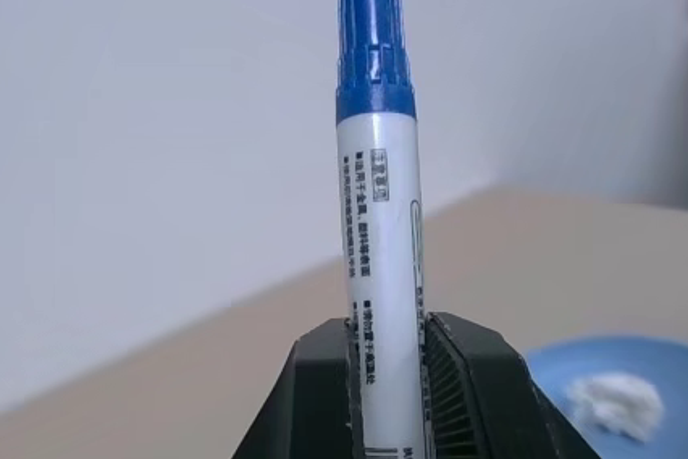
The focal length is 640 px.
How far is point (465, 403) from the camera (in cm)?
7.1
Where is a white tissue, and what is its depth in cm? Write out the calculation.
Position in the image: (619, 403)
Edges: (609, 430), (621, 373)
Size in pixels = sqrt((621 - 609)^2 + (430 - 373)^2) = 58 px
Real size: about 3.8 cm
Depth = focal length * real size / size in pixels = 640 * 3.8 / 58 = 41.9 cm
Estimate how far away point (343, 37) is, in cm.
10.5
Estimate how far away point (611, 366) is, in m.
0.464
